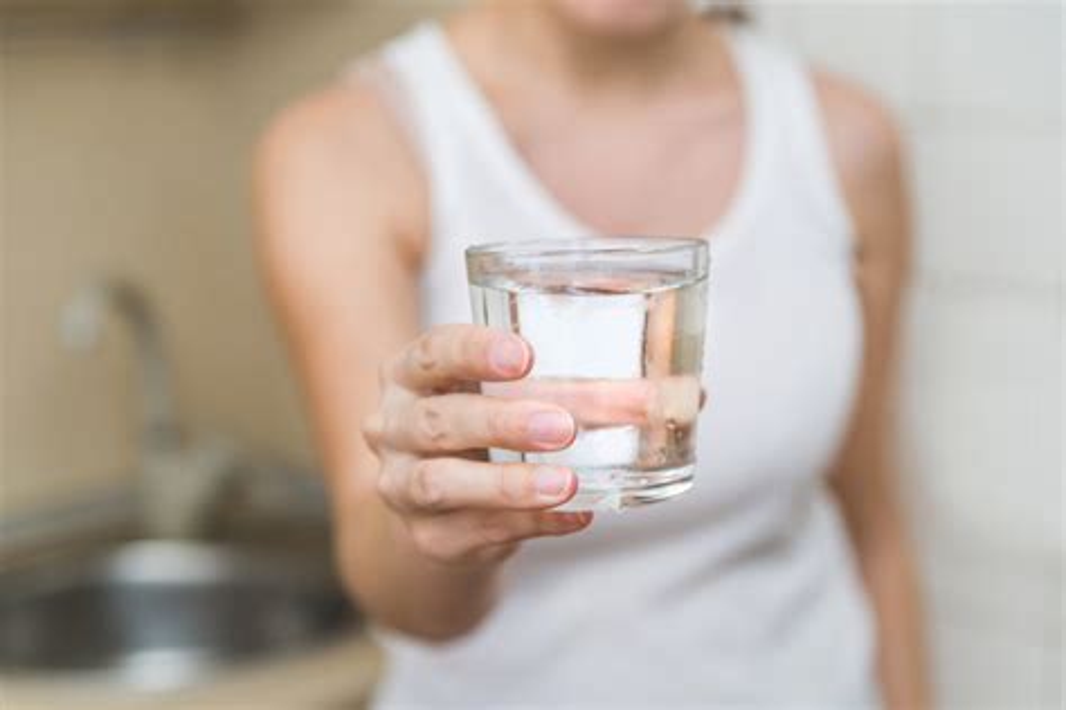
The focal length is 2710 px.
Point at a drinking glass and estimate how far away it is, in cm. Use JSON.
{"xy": [606, 353], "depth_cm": 93.2}
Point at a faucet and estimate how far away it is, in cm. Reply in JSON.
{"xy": [160, 430], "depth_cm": 202.6}
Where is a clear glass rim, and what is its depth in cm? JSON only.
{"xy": [592, 246], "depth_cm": 94.8}
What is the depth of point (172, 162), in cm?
213.9
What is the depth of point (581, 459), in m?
0.948
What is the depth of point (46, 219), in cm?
205.4
